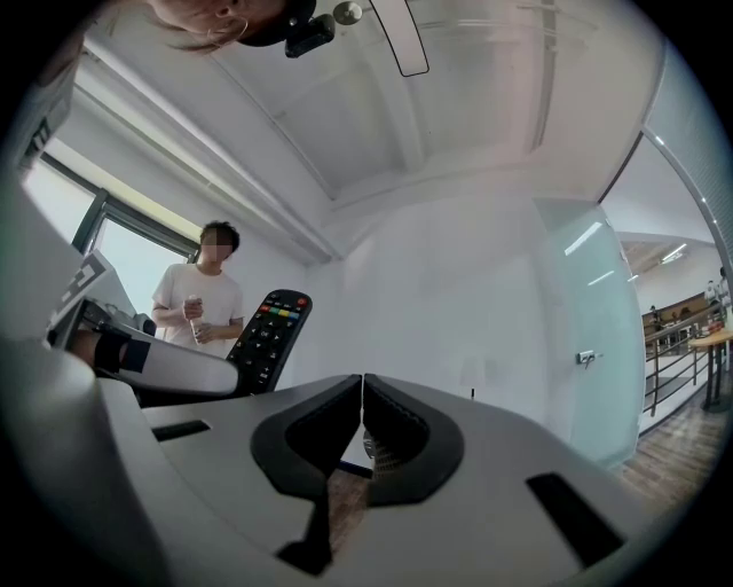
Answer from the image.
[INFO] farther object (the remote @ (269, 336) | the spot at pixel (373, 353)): the spot at pixel (373, 353)
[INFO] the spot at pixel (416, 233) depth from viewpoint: 1.53 m
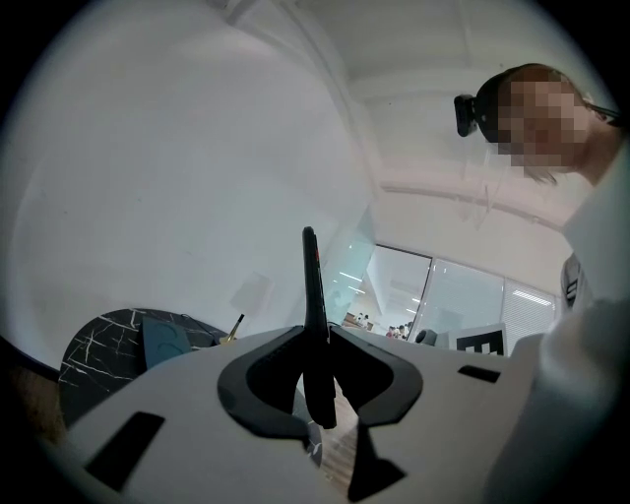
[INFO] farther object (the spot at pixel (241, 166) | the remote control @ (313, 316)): the spot at pixel (241, 166)
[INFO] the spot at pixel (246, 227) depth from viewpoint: 0.73 m
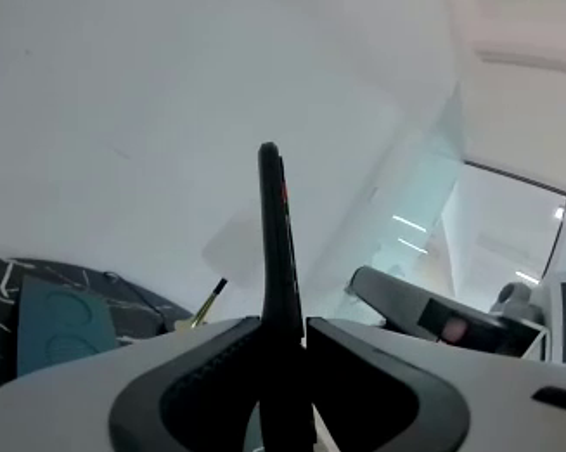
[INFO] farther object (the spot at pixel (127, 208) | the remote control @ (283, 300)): the spot at pixel (127, 208)
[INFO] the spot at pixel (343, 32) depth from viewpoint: 0.73 m
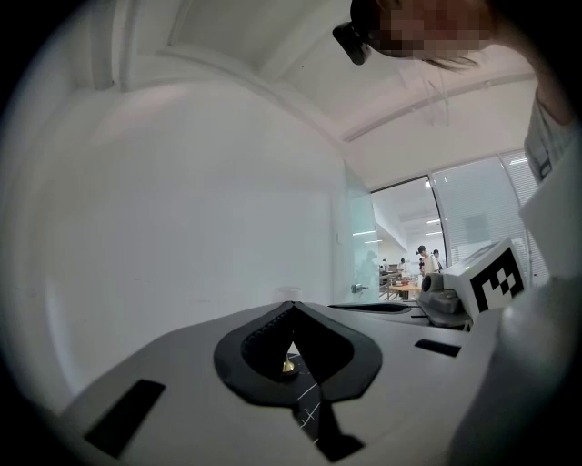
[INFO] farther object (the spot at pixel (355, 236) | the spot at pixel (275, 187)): the spot at pixel (355, 236)
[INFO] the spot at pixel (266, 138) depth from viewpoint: 0.85 m
